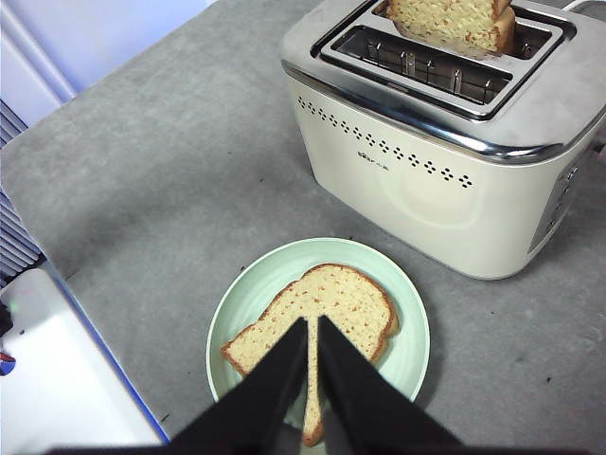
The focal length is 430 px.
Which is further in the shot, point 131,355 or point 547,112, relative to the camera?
point 131,355

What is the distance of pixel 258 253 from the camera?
477 millimetres

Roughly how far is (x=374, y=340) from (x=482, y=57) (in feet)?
0.787

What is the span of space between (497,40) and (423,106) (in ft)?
0.288

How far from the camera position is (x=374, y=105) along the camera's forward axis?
12.06 inches

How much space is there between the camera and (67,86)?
48.24 inches

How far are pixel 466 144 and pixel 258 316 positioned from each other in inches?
10.02

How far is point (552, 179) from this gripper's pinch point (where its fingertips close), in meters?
0.229

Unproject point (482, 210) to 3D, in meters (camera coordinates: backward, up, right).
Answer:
(-0.307, 0.011, 0.123)

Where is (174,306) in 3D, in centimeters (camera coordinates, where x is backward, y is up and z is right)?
(-45.9, -8.6, -14.6)

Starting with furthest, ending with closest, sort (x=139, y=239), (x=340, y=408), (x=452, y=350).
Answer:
1. (x=139, y=239)
2. (x=452, y=350)
3. (x=340, y=408)

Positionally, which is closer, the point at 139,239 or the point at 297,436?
the point at 297,436

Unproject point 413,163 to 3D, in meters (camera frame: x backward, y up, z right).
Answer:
(-0.316, 0.046, 0.076)

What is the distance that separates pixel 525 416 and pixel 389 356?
112mm

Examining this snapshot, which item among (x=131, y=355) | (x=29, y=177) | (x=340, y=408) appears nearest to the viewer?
(x=340, y=408)

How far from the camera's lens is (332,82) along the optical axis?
327 millimetres

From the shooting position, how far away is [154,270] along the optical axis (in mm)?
490

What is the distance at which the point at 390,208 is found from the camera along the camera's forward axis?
391 millimetres

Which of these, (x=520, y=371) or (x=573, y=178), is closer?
(x=573, y=178)

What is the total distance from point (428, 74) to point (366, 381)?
318mm

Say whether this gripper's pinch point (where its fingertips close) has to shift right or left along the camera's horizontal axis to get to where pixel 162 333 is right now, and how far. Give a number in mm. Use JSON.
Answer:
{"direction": "left", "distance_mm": 154}

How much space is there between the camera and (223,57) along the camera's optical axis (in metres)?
0.708

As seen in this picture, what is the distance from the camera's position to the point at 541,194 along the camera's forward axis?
28.9 centimetres

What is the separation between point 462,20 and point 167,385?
40.8 centimetres

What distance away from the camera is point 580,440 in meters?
0.319

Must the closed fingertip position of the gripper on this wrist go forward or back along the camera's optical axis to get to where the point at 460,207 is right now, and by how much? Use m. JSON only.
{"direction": "forward", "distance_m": 0.193}

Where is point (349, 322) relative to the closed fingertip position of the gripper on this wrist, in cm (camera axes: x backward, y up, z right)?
(-26.1, -5.7, 3.4)
